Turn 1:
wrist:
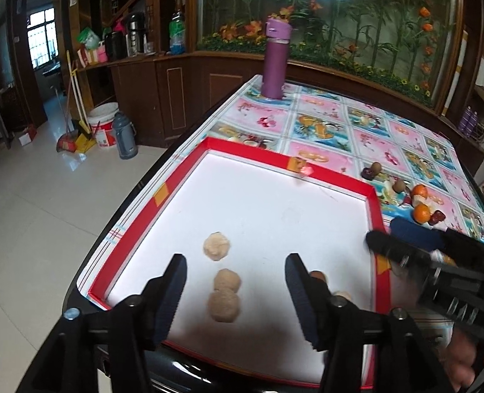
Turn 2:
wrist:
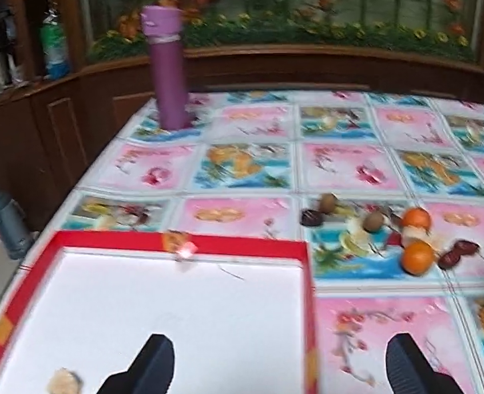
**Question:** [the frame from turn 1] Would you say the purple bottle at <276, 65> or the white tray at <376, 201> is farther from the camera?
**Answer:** The purple bottle

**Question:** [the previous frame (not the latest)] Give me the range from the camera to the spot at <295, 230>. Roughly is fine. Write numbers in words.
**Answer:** Two hundred forty-two millimetres

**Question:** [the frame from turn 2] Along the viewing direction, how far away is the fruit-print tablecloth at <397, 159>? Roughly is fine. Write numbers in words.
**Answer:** Four hundred eighty-four millimetres

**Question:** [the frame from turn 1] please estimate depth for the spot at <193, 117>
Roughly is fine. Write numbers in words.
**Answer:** One thousand five hundred sixty-two millimetres

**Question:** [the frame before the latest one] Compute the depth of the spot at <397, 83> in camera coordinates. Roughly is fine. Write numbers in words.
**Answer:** One thousand forty-eight millimetres

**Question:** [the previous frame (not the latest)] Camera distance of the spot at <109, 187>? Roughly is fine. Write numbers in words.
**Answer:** One thousand three hundred twelve millimetres

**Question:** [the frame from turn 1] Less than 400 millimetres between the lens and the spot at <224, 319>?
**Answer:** Yes

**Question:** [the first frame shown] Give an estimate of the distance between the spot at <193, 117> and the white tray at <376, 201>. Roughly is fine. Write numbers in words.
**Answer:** One thousand five hundred thirty-seven millimetres

